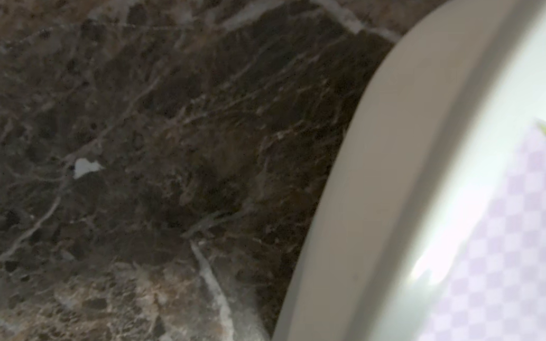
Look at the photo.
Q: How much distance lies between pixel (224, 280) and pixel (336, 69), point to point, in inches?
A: 3.0 inches
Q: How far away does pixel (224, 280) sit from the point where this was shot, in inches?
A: 4.8 inches
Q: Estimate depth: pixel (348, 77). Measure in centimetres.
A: 11.7 centimetres
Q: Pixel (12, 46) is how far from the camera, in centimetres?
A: 10.4 centimetres
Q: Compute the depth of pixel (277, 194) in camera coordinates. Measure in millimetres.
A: 119 millimetres
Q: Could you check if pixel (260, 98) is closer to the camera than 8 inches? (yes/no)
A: yes
